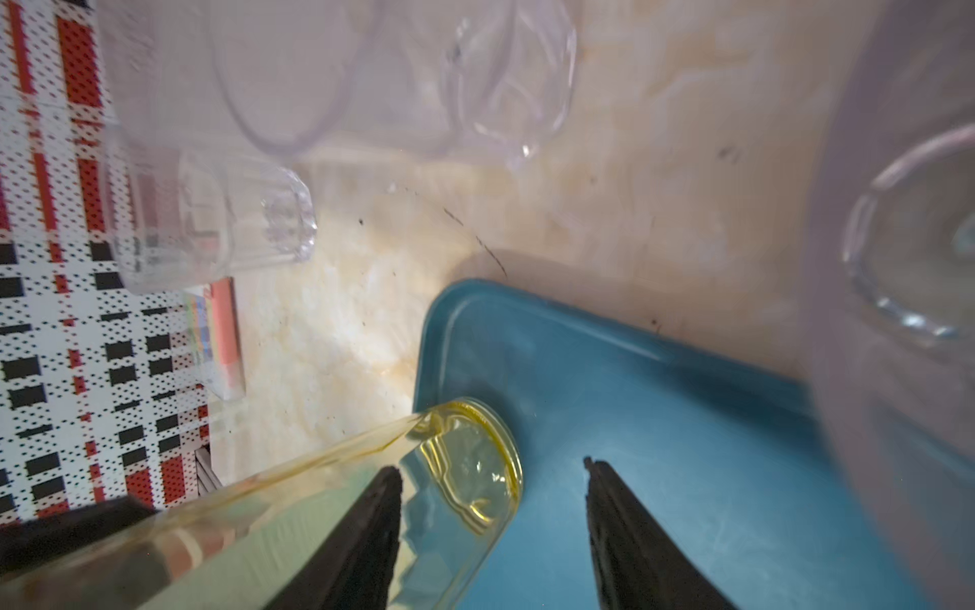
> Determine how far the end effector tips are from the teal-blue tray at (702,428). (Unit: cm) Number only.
7.5
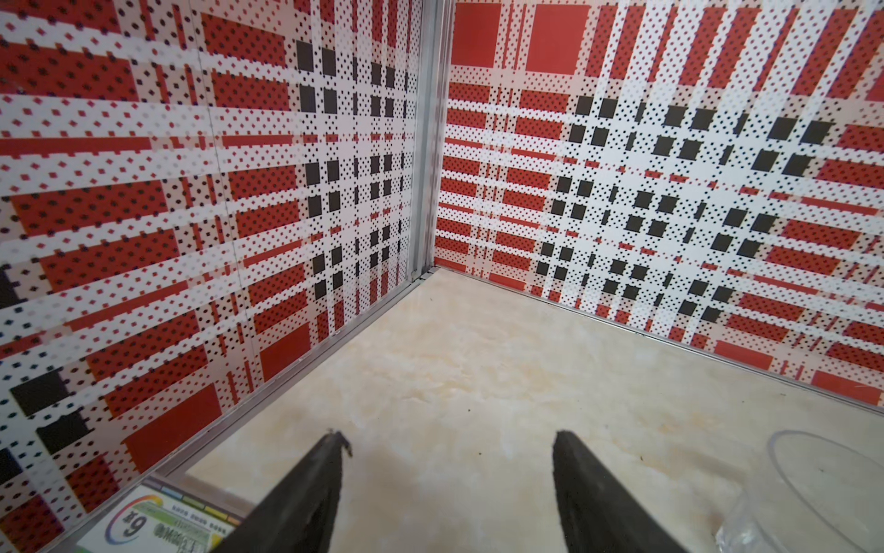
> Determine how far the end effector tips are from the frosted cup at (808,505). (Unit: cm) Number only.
20.9
